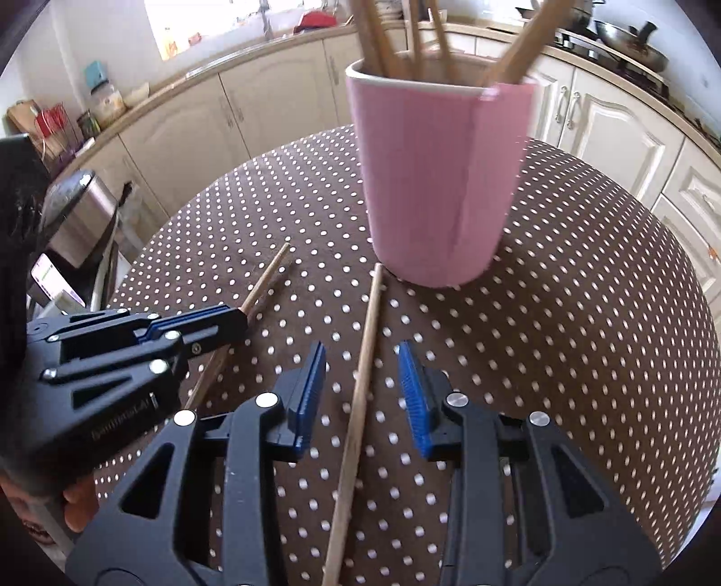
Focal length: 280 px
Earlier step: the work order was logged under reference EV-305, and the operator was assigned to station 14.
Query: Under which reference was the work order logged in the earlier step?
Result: The work order was logged under reference EV-305.
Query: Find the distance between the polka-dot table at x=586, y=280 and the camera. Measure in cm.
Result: 13.8 cm
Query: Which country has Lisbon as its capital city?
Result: Lisbon is the capital city of Portugal.
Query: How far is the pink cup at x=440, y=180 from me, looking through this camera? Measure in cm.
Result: 9.5 cm
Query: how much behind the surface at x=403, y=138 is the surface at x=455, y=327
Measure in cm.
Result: 4.8 cm
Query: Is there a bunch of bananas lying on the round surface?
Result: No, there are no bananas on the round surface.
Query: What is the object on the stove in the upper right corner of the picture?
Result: It is a metal pan or pot with a dark handle on its lid.
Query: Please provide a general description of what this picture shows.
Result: The picture shows black gripper jaws with blue tips around a thin wooden stick on a dark polka-dot surface, with a pink cup holding more sticks and kitchen cabinets behind.
